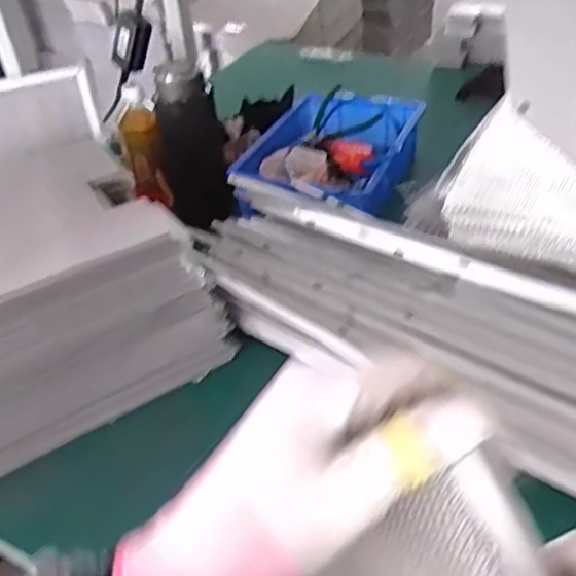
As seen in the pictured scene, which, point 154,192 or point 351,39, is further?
point 351,39

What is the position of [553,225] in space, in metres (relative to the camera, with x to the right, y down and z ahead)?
(0.224, -0.052, 0.535)

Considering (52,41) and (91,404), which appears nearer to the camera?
(91,404)

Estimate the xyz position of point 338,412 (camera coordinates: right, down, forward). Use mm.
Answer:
(19, 46, 237)

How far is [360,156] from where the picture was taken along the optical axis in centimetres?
90.7

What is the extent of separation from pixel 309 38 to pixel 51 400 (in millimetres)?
1653

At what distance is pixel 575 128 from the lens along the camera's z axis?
320 mm

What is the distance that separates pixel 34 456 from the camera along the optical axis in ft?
2.139

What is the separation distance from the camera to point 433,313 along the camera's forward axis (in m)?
0.644

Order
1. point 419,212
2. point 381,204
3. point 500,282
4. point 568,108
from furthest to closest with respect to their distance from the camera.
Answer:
point 381,204, point 419,212, point 500,282, point 568,108

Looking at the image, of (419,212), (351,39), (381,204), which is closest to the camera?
(419,212)

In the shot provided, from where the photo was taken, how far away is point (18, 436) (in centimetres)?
62.8

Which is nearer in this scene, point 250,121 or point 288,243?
point 288,243

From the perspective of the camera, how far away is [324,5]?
6.556 feet

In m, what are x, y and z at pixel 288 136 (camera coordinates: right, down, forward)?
(0.001, -0.247, 1.041)

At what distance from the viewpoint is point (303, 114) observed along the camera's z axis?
106.6 cm

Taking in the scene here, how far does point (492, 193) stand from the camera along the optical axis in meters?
0.588

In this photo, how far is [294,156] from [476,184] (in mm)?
428

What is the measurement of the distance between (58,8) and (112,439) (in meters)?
2.316

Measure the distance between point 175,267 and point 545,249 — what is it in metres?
0.348

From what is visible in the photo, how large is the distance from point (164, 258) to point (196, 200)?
17.37 inches

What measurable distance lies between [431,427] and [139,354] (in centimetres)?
48.8

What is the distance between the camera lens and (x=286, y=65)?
1.511m
